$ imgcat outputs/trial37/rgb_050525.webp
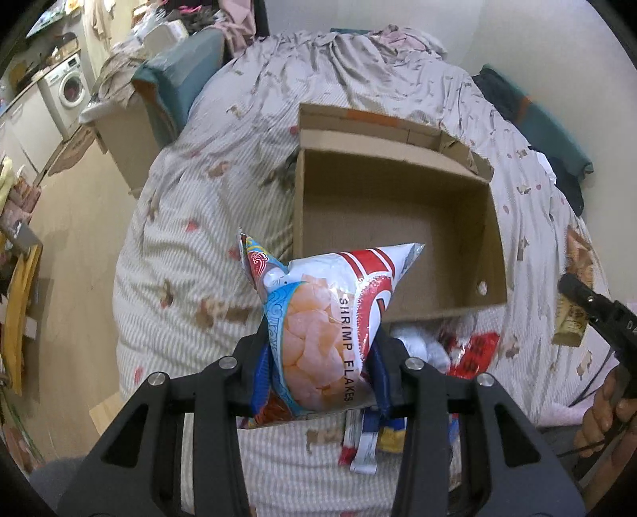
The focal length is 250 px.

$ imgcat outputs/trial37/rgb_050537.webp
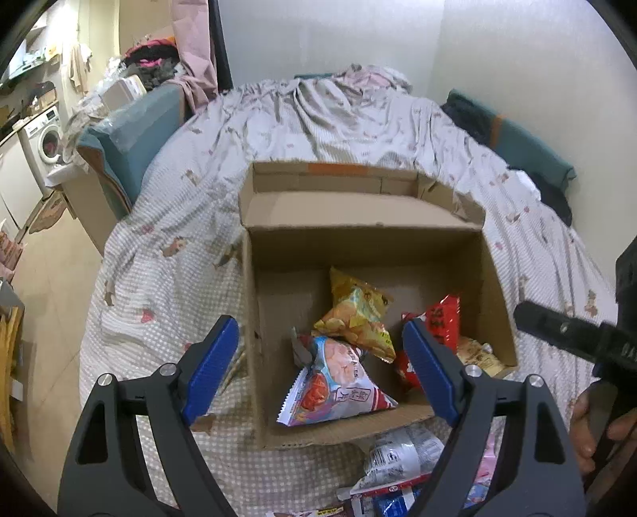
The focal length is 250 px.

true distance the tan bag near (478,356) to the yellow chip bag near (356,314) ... 7 in.
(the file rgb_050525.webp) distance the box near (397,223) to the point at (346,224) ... 3 in.
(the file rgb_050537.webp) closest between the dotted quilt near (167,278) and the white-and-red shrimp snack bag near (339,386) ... The white-and-red shrimp snack bag.
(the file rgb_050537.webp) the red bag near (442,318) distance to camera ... 9 in.
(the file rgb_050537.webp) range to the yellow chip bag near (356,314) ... 9 in.
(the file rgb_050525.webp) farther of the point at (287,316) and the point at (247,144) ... The point at (247,144).
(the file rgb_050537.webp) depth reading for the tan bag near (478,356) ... 9 in.
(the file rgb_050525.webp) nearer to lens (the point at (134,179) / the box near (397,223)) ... The box near (397,223).
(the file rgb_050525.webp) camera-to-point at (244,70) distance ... 21 in.
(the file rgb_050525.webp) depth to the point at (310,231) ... 13 in.
